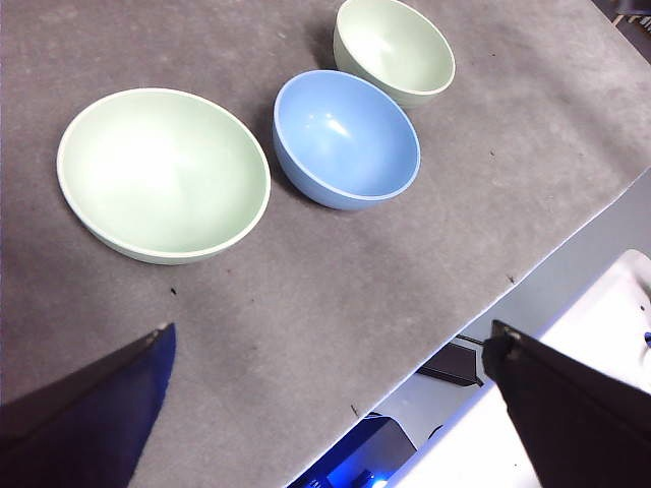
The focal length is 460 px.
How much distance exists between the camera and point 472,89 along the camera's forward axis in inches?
23.28

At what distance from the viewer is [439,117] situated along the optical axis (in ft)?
1.781

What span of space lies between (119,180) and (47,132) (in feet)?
0.235

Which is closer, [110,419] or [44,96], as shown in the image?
[110,419]

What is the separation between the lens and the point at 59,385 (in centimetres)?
8.0

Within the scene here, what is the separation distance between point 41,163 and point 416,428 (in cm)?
37.5

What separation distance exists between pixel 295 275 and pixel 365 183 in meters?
0.115

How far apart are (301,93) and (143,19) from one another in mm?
172

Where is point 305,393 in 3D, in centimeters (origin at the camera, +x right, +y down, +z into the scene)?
(-0.5, 2.9, 9.0)

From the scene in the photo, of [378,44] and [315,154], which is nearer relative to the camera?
[315,154]

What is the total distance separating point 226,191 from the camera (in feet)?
1.192

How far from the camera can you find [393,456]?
6.3 centimetres

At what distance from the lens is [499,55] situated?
25.70 inches

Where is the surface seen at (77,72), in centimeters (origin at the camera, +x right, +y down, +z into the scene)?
(-21.4, -14.4, 38.8)

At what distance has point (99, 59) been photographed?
1.318 feet

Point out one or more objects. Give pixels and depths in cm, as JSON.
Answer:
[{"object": "blue bowl", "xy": [346, 137], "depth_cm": 45.5}]

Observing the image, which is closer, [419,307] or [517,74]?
[419,307]

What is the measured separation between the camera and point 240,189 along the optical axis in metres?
0.357
